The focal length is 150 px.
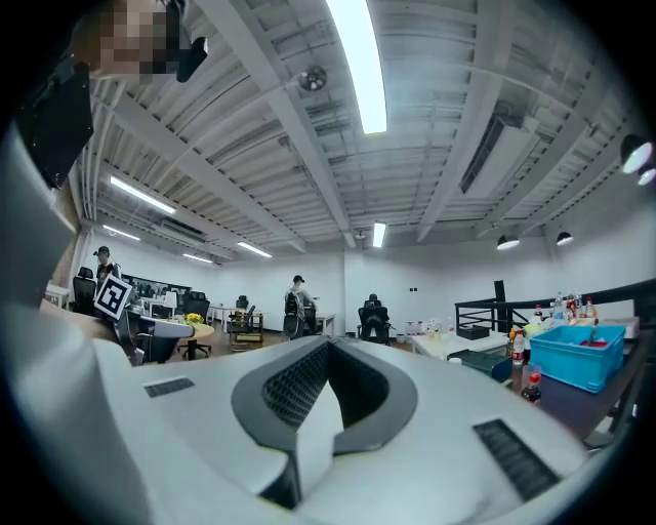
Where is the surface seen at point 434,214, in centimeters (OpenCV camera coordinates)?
(213.7, -90.4, 271.8)

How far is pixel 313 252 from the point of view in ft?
16.624

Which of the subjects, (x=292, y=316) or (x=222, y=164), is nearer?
(x=222, y=164)

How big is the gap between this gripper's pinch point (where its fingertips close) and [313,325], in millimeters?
3719

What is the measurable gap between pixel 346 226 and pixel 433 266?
9.118 ft

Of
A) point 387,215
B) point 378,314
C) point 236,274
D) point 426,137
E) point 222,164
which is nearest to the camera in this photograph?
point 426,137

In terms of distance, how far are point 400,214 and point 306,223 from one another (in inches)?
90.09

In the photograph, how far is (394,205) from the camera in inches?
119.03

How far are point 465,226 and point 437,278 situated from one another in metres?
1.808

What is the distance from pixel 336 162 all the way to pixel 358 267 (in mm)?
2964

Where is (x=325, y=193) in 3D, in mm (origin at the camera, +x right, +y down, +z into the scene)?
(-46, -982, 2190)

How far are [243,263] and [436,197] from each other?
658.4cm

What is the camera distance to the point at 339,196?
259.0 cm

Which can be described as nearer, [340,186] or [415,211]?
[340,186]

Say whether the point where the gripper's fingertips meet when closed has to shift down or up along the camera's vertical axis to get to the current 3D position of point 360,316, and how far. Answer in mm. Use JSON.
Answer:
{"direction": "down", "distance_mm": 1024}

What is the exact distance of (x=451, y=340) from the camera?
1038mm

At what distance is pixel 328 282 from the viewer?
4.669m

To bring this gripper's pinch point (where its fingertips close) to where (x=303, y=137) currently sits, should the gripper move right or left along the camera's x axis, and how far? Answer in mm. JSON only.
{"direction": "left", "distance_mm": 240}

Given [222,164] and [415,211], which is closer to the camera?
[222,164]

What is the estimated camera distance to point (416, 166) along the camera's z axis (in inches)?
77.46

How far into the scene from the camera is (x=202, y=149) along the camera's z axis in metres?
1.536

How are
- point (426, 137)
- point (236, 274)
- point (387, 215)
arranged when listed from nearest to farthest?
point (426, 137)
point (387, 215)
point (236, 274)

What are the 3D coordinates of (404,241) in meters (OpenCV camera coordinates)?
(2.223, -0.527, 4.256)

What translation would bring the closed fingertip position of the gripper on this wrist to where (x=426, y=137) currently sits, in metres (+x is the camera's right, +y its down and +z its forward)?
(1.263, -1.607, 1.366)

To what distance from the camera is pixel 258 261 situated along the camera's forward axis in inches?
221.50

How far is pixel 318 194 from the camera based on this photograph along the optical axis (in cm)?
272.2

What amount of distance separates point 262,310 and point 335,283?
2822mm
